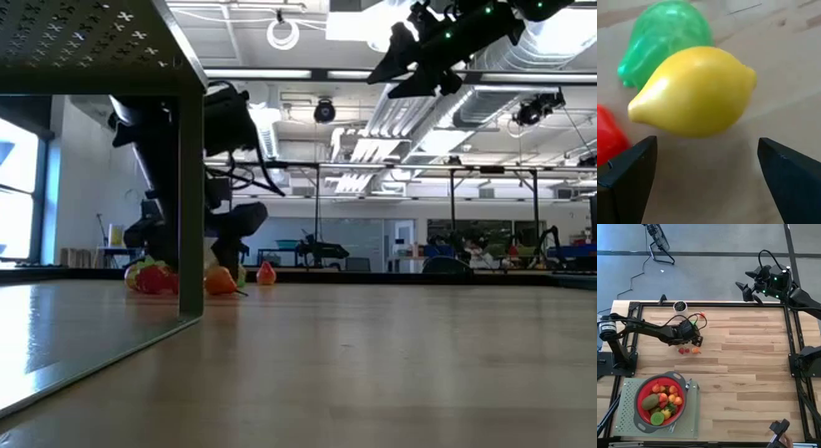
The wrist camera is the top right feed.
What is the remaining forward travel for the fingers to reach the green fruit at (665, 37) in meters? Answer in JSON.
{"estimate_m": 0.021}
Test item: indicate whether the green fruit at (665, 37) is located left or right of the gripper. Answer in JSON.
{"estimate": "left"}
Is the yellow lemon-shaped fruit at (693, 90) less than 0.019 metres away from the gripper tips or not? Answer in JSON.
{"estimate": false}
